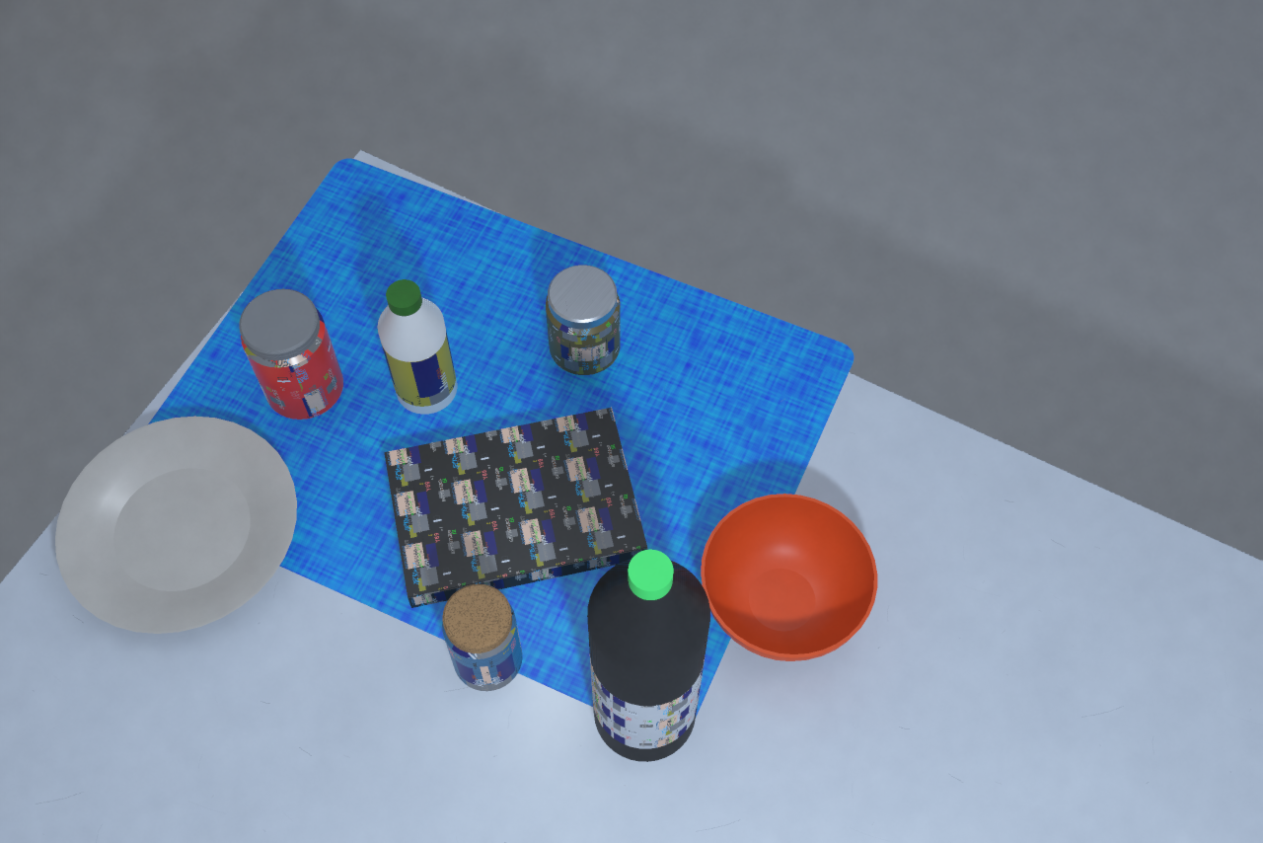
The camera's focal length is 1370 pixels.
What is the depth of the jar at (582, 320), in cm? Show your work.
Real size: about 10.8 cm
Edges: (581, 265), (584, 374)
Apparent size = sqrt((584 - 581)^2 + (374 - 265)^2) = 109 px
Depth = focal length * real size / apparent size = 1370 * 10.8 / 109 = 135.7 cm
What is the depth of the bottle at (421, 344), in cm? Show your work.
Real size: about 5.7 cm
Edges: (385, 355), (447, 337)
Apparent size = sqrt((447 - 385)^2 + (355 - 337)^2) = 65 px
Depth = focal length * real size / apparent size = 1370 * 5.7 / 65 = 120.1 cm
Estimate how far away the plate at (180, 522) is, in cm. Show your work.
Real size: about 21.5 cm
Edges: (67, 585), (285, 464)
Apparent size = sqrt((285 - 67)^2 + (585 - 464)^2) = 249 px
Depth = focal length * real size / apparent size = 1370 * 21.5 / 249 = 118.3 cm
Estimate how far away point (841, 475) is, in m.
1.294
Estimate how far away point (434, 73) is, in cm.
236.5
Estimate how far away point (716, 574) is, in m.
1.214
